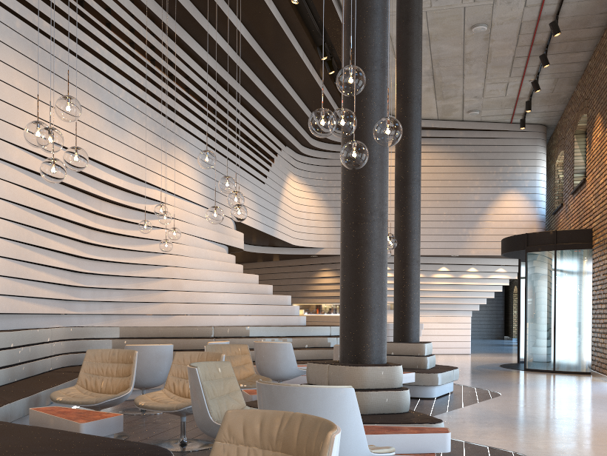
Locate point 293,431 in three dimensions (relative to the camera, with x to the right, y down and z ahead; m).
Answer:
(-0.03, 0.66, 2.05)

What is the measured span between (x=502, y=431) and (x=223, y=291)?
5530mm

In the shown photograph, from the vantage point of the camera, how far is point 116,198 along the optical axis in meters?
8.42

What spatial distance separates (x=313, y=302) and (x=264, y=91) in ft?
24.1

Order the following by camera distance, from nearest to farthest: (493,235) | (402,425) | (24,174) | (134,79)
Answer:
1. (402,425)
2. (24,174)
3. (134,79)
4. (493,235)

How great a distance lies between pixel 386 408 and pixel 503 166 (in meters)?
14.1

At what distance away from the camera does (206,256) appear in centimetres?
1067

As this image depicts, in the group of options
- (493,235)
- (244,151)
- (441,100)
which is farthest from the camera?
(493,235)

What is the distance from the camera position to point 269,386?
3.06 metres

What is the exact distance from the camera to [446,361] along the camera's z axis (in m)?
15.6

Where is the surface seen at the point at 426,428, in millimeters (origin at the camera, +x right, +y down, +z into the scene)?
(792, 1276, 4059)

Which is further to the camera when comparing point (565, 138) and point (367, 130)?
point (565, 138)

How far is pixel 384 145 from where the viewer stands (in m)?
3.89

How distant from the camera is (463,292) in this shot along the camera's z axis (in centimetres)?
1857

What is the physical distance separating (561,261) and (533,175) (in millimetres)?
5295

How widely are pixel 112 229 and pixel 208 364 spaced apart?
15.4 feet

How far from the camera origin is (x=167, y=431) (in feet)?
19.2

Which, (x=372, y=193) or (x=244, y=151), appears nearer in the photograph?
(x=372, y=193)

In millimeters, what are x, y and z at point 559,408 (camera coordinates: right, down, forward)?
(3030, 2130, 7590)

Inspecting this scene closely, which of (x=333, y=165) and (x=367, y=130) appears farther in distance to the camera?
(x=333, y=165)

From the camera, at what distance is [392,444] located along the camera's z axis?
3.84m

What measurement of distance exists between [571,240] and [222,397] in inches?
402

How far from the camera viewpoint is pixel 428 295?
1835cm
